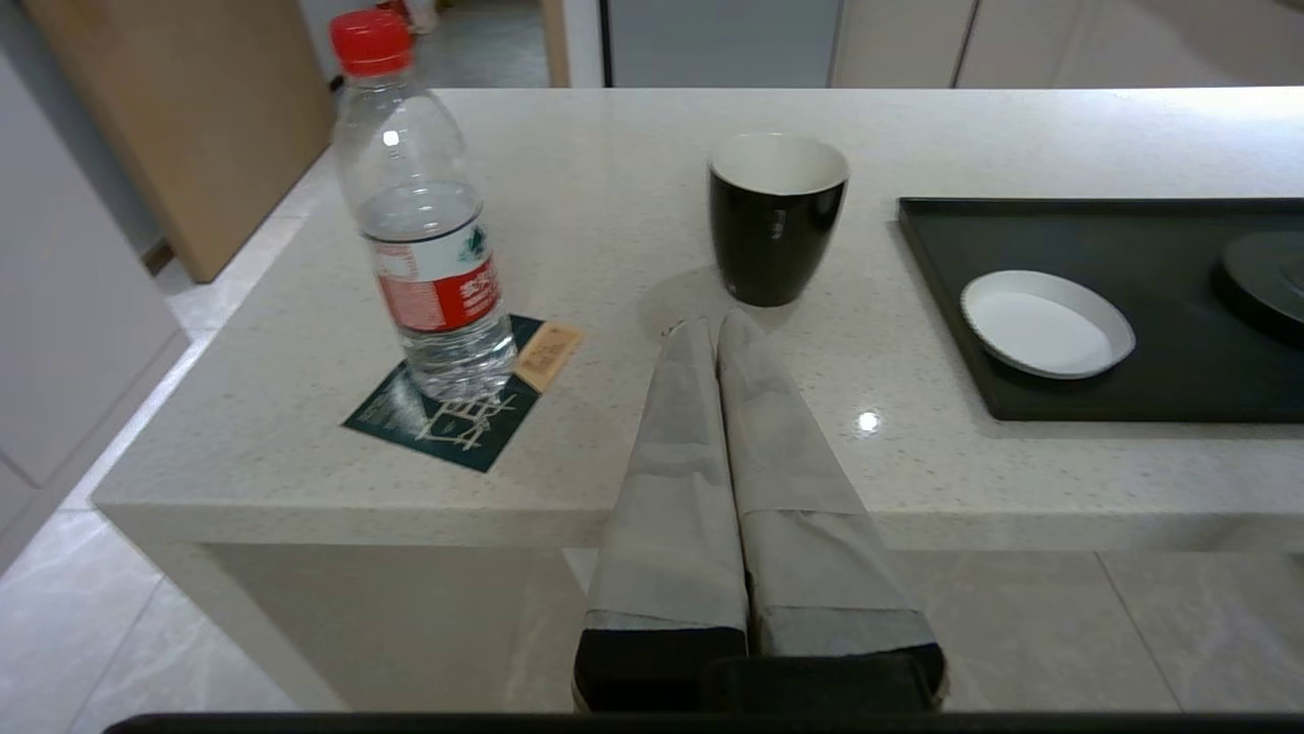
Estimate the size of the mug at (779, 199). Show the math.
Physical span ≈ 12.0 cm
Opposite edges: (779, 134), (779, 305)
Apparent span = 305 - 134 = 171 px
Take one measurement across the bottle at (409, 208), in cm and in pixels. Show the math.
Physical span ≈ 5.8 cm
Opposite edges: (357, 225), (475, 189)
Apparent span = √((475 - 357)² + (225 - 189)²) = 123 px
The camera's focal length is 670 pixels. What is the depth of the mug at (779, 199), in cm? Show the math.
Distance = focal length · physical span / apparent span = 670 · 12.0 / 171 = 47.0 cm
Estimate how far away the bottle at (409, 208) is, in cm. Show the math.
Distance = focal length · physical span / apparent span = 670 · 5.8 / 123 = 31.6 cm
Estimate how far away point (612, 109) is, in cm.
73.2
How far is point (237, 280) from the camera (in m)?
1.737
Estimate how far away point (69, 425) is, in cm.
121.6
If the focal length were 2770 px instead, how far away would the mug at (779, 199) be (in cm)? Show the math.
Distance = focal length · physical span / apparent span = 2770 · 12.0 / 171 = 194.4 cm
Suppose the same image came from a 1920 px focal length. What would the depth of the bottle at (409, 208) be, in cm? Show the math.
Distance = focal length · physical span / apparent span = 1920 · 5.8 / 123 = 90.5 cm
